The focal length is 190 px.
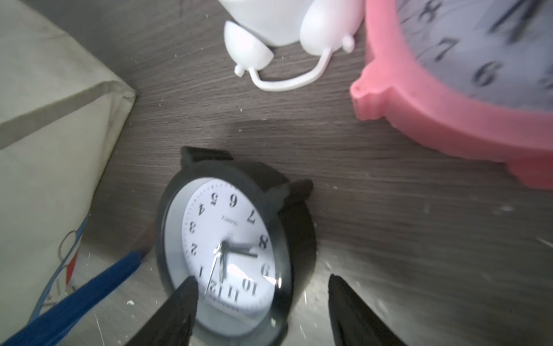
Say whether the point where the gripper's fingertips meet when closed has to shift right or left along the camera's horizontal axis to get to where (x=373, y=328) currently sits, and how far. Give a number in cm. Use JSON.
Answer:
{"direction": "right", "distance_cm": 3.4}

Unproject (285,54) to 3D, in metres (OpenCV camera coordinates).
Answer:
(0.012, -0.073, 0.126)

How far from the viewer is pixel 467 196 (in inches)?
3.49

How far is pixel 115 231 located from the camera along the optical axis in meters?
0.248

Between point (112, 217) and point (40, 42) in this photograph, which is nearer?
point (40, 42)

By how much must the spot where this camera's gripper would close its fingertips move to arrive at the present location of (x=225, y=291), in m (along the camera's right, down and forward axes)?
(-0.026, 0.016, 0.023)

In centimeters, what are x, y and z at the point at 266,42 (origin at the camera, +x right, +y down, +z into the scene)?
(0.0, -7.9, 12.4)

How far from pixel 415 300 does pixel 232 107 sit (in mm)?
159

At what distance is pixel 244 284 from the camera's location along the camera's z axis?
111 millimetres

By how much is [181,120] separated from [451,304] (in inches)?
8.45

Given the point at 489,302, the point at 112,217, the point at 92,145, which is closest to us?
the point at 489,302

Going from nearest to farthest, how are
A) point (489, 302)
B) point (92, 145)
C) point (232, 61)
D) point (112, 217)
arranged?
point (489, 302)
point (232, 61)
point (92, 145)
point (112, 217)

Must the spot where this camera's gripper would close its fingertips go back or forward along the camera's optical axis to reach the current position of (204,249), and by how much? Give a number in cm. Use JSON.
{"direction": "forward", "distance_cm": 3.2}

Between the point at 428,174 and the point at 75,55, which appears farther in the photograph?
the point at 75,55

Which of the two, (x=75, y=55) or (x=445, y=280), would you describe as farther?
(x=75, y=55)

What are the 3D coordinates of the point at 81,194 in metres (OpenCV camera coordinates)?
(-0.168, 0.017, 0.175)

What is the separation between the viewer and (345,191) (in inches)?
4.47

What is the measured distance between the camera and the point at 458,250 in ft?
0.298

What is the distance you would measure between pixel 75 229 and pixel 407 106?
254 mm

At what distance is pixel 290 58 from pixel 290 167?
0.215 feet

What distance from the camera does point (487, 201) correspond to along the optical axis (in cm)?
8.5

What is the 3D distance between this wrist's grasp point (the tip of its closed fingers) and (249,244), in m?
0.022

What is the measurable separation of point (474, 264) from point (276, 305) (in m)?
0.093

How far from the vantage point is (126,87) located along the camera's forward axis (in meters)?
0.198

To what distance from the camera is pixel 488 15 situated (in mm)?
74

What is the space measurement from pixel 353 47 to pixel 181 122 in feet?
0.478

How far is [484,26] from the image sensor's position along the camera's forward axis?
0.243 ft
